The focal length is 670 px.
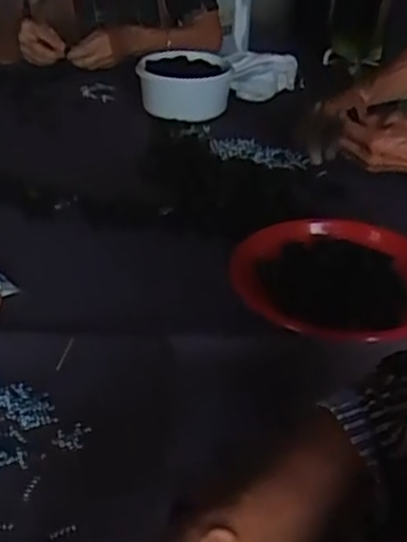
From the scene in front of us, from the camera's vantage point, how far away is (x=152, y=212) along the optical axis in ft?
2.938

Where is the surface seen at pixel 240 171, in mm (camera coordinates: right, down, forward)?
(52, -141, 965)

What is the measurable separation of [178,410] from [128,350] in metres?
0.090

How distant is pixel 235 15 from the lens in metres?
2.731

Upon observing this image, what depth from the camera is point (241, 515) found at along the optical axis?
32.9cm

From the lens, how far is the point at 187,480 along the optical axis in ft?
2.443

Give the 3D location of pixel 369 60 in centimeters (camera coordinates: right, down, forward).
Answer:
(62.7, -79.2, 258.5)

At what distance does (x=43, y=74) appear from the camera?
1266mm

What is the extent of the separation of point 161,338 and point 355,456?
0.303 meters

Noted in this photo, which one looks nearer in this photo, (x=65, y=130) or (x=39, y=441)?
(x=39, y=441)

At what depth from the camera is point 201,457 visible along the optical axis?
2.423 feet

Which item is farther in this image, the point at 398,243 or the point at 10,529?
the point at 398,243

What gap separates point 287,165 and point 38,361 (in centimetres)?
52.6

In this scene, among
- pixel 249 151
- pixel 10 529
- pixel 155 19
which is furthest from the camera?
pixel 155 19

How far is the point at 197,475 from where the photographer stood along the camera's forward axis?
749 millimetres

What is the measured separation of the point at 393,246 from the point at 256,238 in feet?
0.511

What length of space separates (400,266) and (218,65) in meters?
0.578

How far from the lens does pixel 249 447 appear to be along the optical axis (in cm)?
75.8

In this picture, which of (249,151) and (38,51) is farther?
(38,51)

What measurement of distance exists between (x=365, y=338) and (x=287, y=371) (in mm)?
96

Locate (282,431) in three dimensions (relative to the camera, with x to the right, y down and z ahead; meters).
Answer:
(0.091, 0.185, 0.760)

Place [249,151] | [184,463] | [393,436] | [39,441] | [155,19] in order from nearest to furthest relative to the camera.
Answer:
[393,436] < [39,441] < [184,463] < [249,151] < [155,19]

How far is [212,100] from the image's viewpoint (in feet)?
3.758
